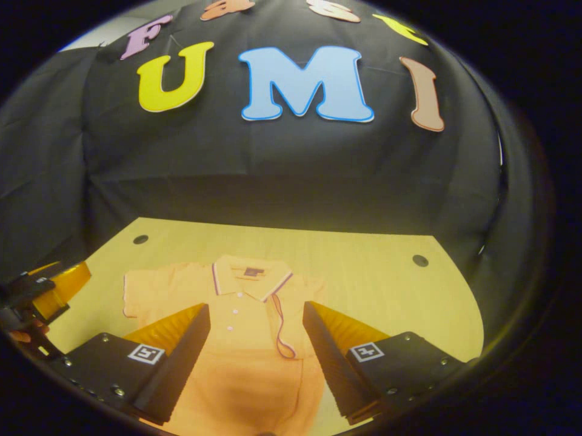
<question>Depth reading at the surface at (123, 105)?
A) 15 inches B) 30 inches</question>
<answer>A</answer>
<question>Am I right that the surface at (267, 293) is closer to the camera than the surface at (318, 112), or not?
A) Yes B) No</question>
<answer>A</answer>
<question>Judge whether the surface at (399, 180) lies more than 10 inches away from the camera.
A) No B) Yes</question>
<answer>B</answer>
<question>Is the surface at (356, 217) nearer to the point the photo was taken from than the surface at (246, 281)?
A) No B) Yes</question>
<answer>A</answer>
